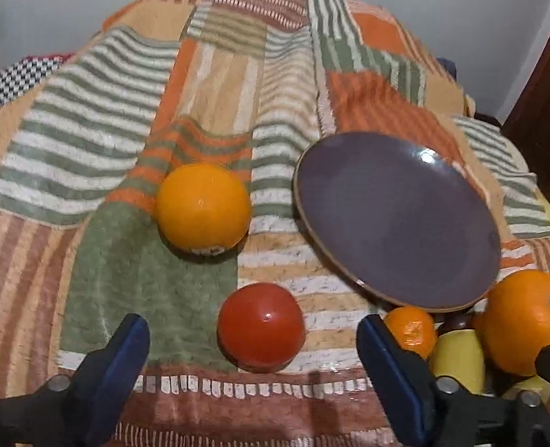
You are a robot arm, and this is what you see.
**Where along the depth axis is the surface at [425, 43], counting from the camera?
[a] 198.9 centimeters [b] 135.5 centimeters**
[b] 135.5 centimeters

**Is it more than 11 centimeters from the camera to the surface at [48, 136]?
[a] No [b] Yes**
[b] Yes

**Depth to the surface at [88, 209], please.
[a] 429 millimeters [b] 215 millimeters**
[b] 215 millimeters

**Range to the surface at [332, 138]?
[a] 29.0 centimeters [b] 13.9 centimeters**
[a] 29.0 centimeters

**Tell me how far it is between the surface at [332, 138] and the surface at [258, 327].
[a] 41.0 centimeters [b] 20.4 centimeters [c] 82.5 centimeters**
[b] 20.4 centimeters

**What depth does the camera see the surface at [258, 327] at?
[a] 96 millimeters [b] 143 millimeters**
[b] 143 millimeters

